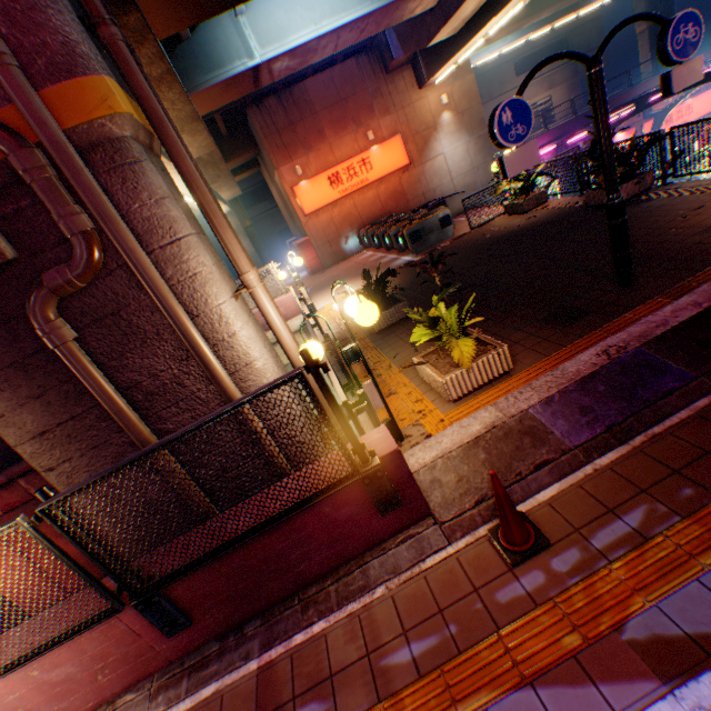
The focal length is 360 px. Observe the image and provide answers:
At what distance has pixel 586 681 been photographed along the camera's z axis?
228 centimetres

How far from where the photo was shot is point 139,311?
3.90 meters

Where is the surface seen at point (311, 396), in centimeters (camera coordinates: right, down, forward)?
(-35, 32, 284)

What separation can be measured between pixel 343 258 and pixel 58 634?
20.0 m

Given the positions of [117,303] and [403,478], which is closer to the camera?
[403,478]

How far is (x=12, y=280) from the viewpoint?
3.55m

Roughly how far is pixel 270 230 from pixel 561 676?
4536 cm

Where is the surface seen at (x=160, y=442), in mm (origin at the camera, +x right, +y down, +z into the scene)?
(-1457, 652, 2656)

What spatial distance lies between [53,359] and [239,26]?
12.2m

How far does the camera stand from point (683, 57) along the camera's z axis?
4.72 metres

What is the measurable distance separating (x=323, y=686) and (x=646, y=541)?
111 inches

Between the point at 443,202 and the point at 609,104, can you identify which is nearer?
the point at 443,202

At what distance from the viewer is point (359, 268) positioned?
16953 millimetres

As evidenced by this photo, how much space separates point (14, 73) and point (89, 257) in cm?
145

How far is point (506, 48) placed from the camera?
28.5m

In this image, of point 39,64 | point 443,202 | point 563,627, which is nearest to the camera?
point 563,627

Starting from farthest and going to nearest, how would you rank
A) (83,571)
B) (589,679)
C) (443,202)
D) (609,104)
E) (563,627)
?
(609,104), (443,202), (83,571), (563,627), (589,679)

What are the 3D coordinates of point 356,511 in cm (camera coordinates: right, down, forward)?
(1, 155, 353)

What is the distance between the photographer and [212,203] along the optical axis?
13.6ft

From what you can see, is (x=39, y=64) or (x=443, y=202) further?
(x=443, y=202)

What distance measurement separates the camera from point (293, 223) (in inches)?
985

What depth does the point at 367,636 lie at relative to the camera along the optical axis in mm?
3072

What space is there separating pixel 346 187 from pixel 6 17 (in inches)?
719
